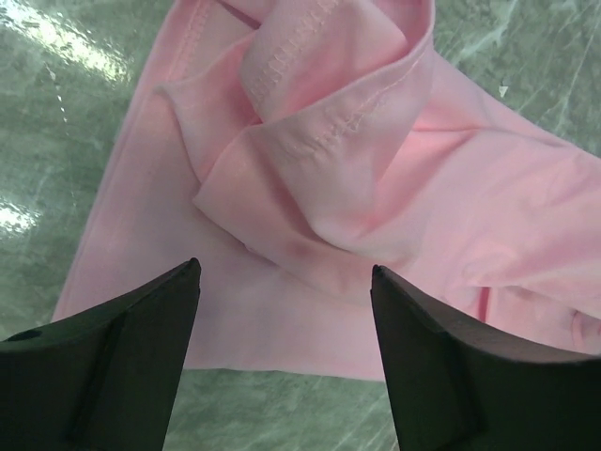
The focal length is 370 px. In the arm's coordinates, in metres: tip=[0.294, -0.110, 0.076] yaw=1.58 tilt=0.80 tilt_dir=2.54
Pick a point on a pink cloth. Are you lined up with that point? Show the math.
Pink cloth: pixel (303, 146)
Going straight down, the gripper lands at: (230, 233)
Offset right in the image: about 0.014 m
Offset up in the image: about 0.049 m
Image right, in the arm's axes = (cos(yaw), sin(yaw)) = (cos(1.58), sin(1.58)) = (-0.009, 1.000)
Image up, in the arm's axes = (-sin(yaw), cos(yaw)) = (-1.000, -0.009)
Move = offset right * image right + offset up * image up = 0.014 * (-0.009, 1.000) + 0.049 * (-1.000, -0.009) = (-0.049, 0.014) m
Target = tip + move = (0.294, -0.110) + (-0.049, 0.014) = (0.245, -0.096) m
Distance to move = sqrt((-0.049)^2 + 0.014^2) = 0.051 m
Lined up (within 0.02 m)? 0.051 >= 0.02, so no
